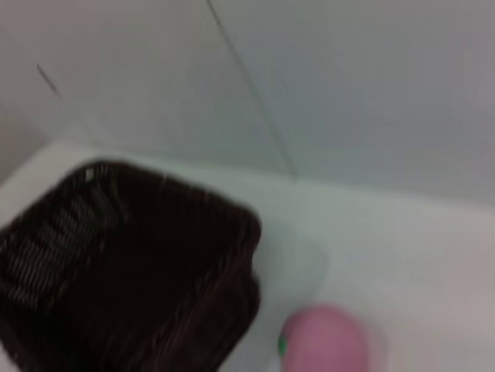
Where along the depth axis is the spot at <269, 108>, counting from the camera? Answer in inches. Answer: Its depth is about 20 in.
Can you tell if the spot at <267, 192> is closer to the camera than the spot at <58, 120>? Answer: yep
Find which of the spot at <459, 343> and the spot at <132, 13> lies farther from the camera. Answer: The farther one is the spot at <132, 13>.
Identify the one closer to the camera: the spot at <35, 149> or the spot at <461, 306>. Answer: It's the spot at <461, 306>.
